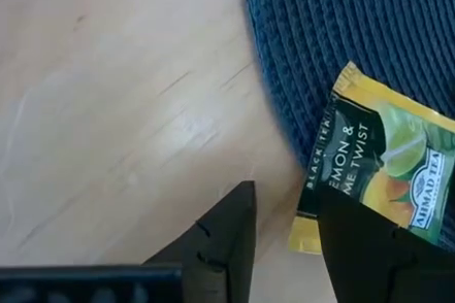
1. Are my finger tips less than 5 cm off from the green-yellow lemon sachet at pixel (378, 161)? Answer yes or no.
yes
